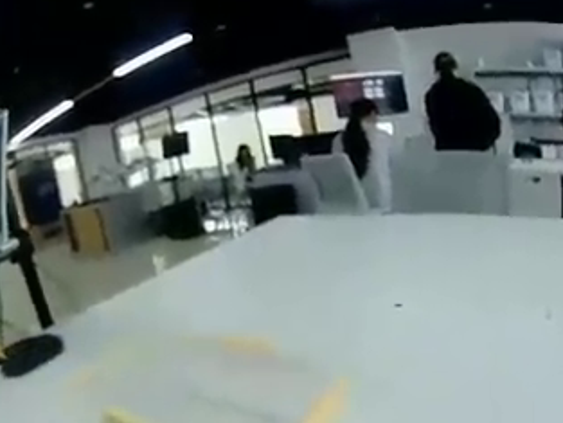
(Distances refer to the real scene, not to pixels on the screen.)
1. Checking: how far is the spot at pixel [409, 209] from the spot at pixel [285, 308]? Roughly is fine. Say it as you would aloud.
Forty inches
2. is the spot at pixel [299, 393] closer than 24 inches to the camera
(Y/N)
Y
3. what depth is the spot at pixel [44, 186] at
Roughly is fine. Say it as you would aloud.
One hundred eighty-four inches
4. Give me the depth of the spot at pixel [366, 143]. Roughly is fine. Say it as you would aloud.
Ninety-three inches
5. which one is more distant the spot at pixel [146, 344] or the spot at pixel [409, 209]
The spot at pixel [409, 209]
